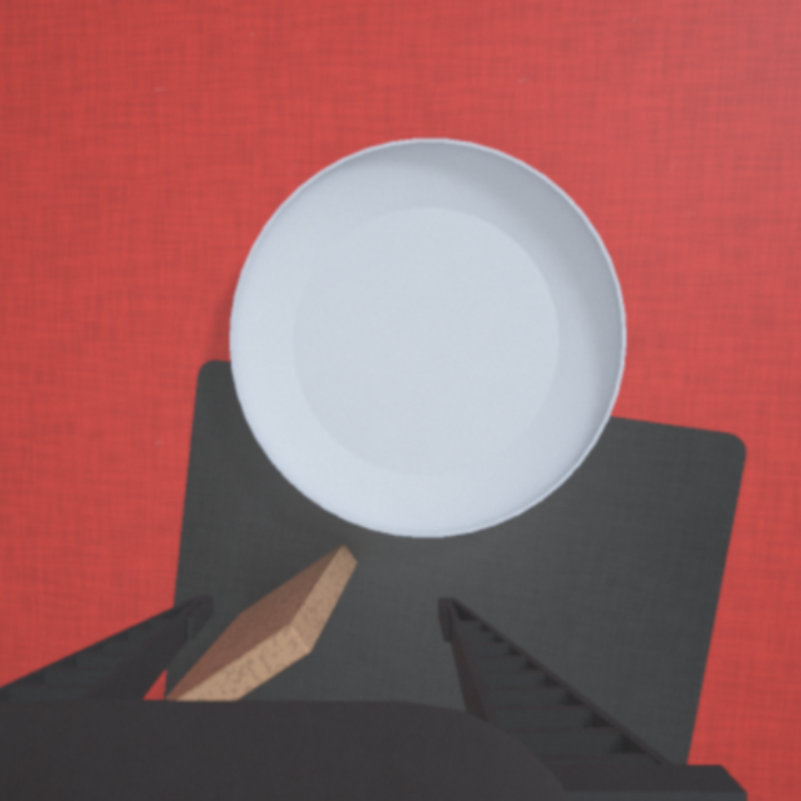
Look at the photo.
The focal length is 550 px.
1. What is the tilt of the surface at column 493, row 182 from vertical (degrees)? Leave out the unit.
62
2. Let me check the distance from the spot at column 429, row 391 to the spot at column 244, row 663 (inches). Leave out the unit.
5.1
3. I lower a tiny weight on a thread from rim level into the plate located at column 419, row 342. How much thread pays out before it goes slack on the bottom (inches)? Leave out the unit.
0.6
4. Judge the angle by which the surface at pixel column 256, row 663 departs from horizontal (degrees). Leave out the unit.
1
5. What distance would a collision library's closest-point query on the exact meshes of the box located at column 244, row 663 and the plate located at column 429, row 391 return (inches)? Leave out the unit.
0.7
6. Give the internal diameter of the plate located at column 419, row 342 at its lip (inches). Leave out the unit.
6.5
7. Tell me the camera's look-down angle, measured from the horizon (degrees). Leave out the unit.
82
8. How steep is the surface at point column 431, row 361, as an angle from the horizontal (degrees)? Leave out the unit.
0
